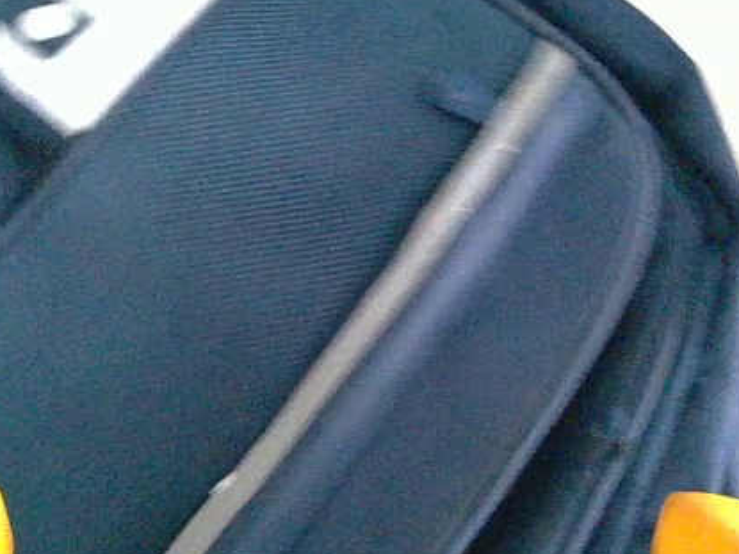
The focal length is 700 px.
left or right of the gripper, the backpack at (239, 207)?
Left.
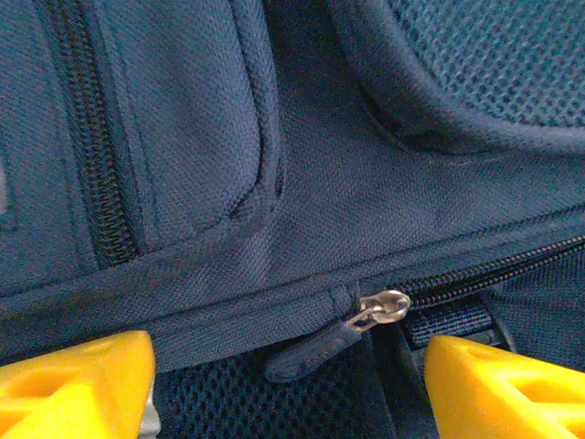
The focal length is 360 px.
left or right of the gripper, the large navy-blue fabric backpack at (230, 173)?
Left.
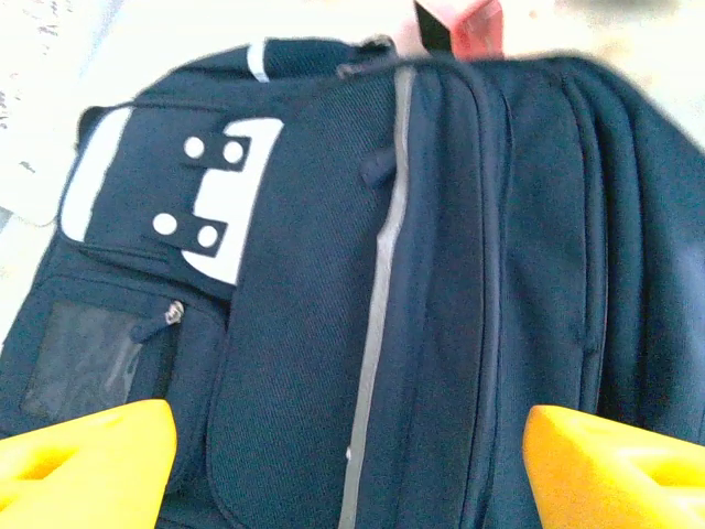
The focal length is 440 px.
left or right of the gripper, the backpack at (260, 287)?
Left.
